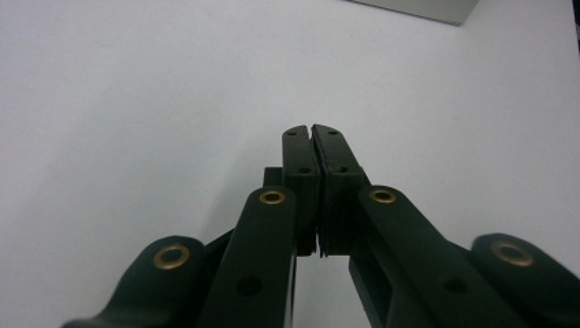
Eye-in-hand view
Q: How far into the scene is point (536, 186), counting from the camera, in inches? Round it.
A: 6
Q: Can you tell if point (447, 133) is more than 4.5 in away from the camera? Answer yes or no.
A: yes
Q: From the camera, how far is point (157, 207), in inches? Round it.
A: 5
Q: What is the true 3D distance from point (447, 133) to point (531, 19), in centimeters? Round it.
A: 14
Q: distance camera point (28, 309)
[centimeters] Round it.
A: 10
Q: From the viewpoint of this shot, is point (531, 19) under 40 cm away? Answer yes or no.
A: yes
